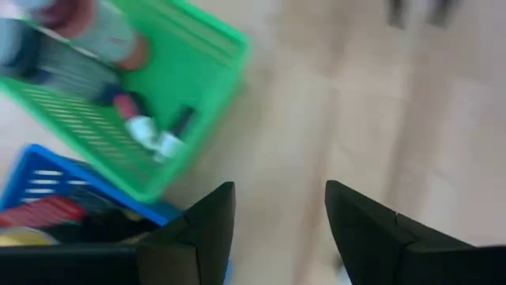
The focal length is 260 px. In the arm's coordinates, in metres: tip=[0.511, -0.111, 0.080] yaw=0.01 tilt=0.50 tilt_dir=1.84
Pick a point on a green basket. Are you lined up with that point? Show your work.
Green basket: pixel (192, 72)
Spot straight below the gripper: (284, 186)
Gap right in the image: about -0.073 m
Gap up in the image: about 0.091 m
Image right, in the arm's axes = (cos(yaw), sin(yaw)) = (cos(0.01), sin(0.01)) = (1.000, 0.010)
Image up, in the arm's axes = (-sin(yaw), cos(yaw)) = (-0.010, 1.000)
Move = gap right * image right + gap up * image up = -0.073 * (1.000, 0.010) + 0.091 * (-0.010, 1.000) = (-0.074, 0.090) m
New position = tip + move = (0.511, -0.111) + (-0.074, 0.090) = (0.437, -0.021) m
Length of the move = sqrt((-0.074)^2 + 0.090^2) = 0.117 m
Lined up (within 0.02 m)? 0.117 >= 0.02, so no
